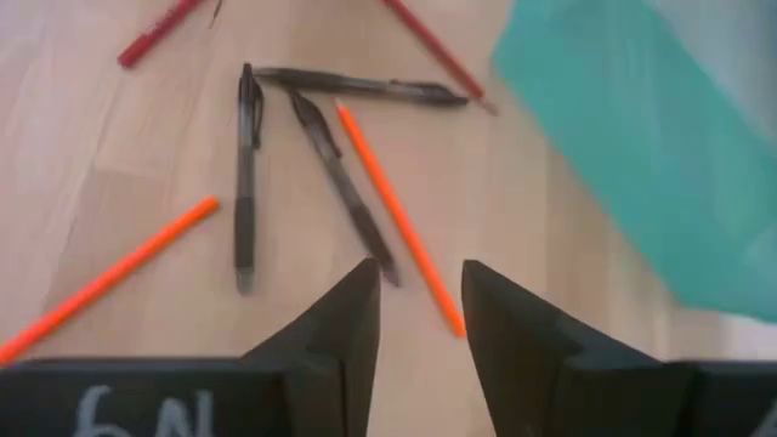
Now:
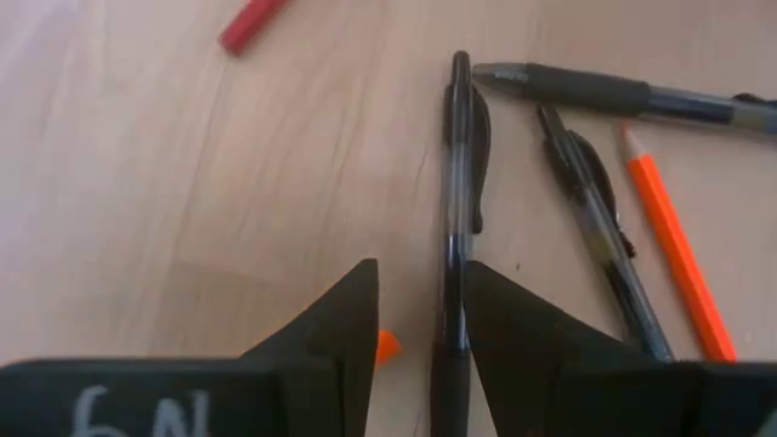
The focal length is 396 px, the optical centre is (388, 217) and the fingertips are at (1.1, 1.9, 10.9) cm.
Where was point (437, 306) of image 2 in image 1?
[237, 183]
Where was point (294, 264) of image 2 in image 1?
[160, 171]
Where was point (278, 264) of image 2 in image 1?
[151, 170]
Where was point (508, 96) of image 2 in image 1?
[272, 83]
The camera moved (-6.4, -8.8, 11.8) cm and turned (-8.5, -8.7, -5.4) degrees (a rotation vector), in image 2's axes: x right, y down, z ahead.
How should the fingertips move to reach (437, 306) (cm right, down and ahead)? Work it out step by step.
Match in image 1: (237, 183)
Lens distortion: small
Corrected for the turn = (237, 183) rotated by (8.5, 8.7, 5.4) degrees = (306, 114)
Parallax in y = 114 - 306 = -192 px
Pixels from centre = 114 - 217 = -103 px
Depth = (focal length * move down - pixels from centre * move ahead) / parallax = (396 * (-8.8) - (-103) * 11.8) / (-192) = (-3484.8 - (-1215.4)) / (-192) = -2269.4 / (-192) = 11.8 cm
Right of the camera = (x - centre x) * depth / focal length = (437 - 388) * 11.8 / 396 = 1.5 cm
Down from the camera = (y - centre y) * depth / focal length = (306 - 217) * 11.8 / 396 = 2.7 cm
From the fingertips = (right, down, depth) - fingertips = (1.5, 2.7, 11.8) - (1.1, 1.9, 10.9) = (0.4, 0.8, 0.9) cm
Between the fingers? maybe
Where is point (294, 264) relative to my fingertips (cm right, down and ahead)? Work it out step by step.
Match in image 1: (160, 171)
Lens distortion: small
Corrected for the turn = (160, 171) rotated by (8.5, 8.7, 5.4) degrees = (236, 98)
Parallax in y = 98 - 264 = -166 px
Pixels from centre = 98 - 217 = -119 px
Depth = (focal length * move down - pixels from centre * move ahead) / parallax = (396 * (-8.8) - (-119) * 11.8) / (-166) = (-3484.8 - (-1404.2)) / (-166) = -2080.6 / (-166) = 12.5 cm
Right of the camera = (x - centre x) * depth / focal length = (294 - 388) * 12.5 / 396 = -3.0 cm
Down from the camera = (y - centre y) * depth / focal length = (264 - 217) * 12.5 / 396 = 1.5 cm
From the fingertips = (right, down, depth) - fingertips = (-3.0, 1.5, 12.5) - (1.1, 1.9, 10.9) = (-4.1, -0.4, 1.6) cm
Between the fingers? no
